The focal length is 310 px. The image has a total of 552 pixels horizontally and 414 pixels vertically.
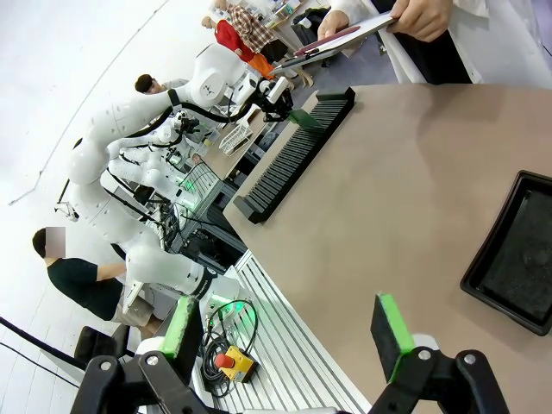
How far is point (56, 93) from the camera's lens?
3.77 meters

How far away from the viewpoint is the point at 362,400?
0.49 metres

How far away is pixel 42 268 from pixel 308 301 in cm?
382.7

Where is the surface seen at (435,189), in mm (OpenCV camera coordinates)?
(267, -39, 478)

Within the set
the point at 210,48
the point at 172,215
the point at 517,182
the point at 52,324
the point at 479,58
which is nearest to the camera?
the point at 517,182

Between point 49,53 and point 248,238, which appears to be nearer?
point 248,238

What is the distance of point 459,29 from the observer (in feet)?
1.55

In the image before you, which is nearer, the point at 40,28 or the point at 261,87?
the point at 261,87

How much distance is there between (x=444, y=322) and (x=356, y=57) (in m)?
3.77

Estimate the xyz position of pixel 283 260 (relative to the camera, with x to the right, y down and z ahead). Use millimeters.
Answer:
(14, 109, 700)

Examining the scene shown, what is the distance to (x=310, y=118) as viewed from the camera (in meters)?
0.91

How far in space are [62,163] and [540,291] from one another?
5536 mm

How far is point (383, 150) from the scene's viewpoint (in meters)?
0.64

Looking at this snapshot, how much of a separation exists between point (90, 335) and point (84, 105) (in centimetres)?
350.5

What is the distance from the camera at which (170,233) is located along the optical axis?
6.914 feet

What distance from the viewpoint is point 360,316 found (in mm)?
459

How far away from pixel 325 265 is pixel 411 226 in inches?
7.29

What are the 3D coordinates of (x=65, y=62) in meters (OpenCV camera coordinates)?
(-3.321, -2.353, 3.667)

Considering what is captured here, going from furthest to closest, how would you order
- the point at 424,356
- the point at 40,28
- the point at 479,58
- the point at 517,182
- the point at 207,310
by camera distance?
the point at 40,28 > the point at 207,310 > the point at 479,58 > the point at 517,182 > the point at 424,356

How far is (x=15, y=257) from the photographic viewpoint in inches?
106.39

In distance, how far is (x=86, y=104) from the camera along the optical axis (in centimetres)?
405.1

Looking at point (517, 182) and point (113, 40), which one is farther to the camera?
point (113, 40)

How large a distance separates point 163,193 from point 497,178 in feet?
6.17
